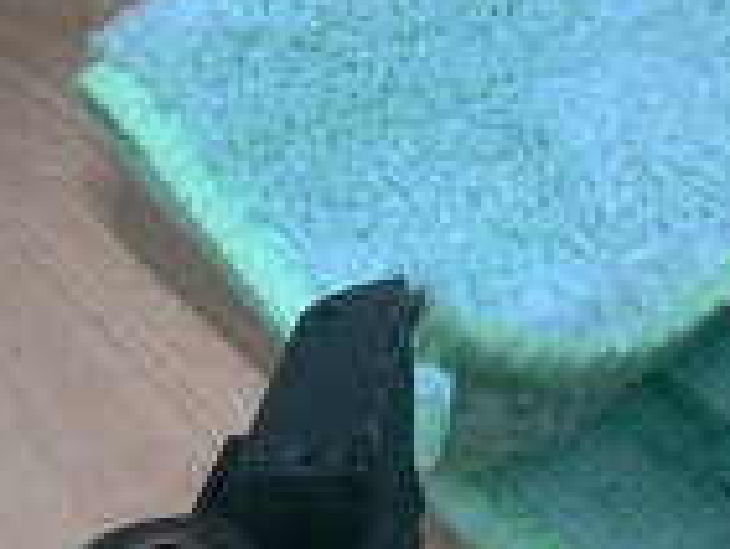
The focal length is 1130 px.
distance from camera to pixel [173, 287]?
0.162 metres
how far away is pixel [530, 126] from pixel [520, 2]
0.030 metres
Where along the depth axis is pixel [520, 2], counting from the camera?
0.168 metres
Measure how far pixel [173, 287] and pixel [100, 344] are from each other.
0.012 metres
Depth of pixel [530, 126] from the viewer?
0.147 metres
